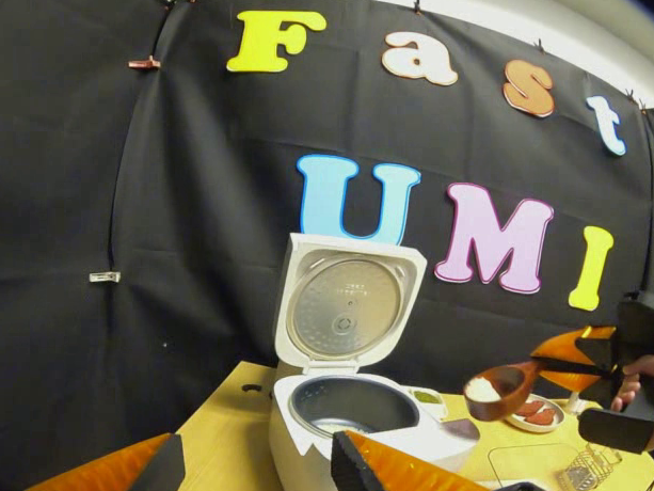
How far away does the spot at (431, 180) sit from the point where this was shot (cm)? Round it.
91 cm
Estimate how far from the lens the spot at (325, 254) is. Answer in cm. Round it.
50 cm
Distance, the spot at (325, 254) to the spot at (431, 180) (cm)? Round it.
55 cm
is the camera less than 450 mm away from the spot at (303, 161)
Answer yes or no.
no
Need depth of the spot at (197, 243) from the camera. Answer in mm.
890 mm
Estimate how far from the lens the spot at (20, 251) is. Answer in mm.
507 mm
